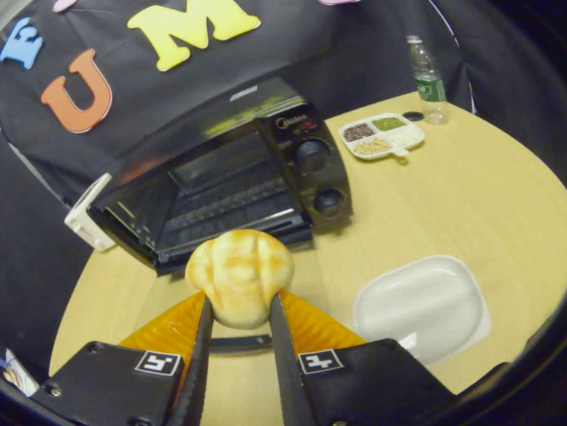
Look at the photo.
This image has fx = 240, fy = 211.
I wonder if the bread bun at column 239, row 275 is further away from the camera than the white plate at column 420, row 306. nope
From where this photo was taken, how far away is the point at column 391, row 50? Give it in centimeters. approx. 50.0 centimeters
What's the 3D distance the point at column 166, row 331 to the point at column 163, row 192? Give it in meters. approx. 0.359 meters
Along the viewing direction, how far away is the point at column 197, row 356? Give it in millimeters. approx. 73 millimeters
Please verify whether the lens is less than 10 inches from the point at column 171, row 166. yep
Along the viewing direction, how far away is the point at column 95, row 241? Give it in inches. approx. 18.0 inches
